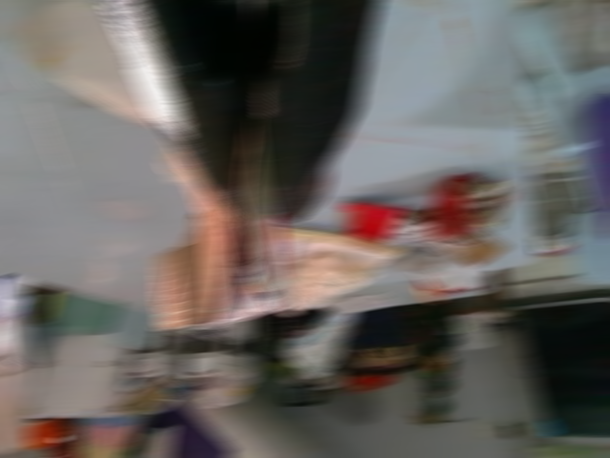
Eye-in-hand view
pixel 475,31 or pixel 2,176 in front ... Pixel 475,31.
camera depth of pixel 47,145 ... 32.5 cm.
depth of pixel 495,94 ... 26.4 cm.
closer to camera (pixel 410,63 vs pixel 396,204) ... Pixel 410,63.
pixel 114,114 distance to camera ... 28.5 cm.
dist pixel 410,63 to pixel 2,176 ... 38.3 cm.
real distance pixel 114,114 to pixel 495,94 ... 27.1 cm.
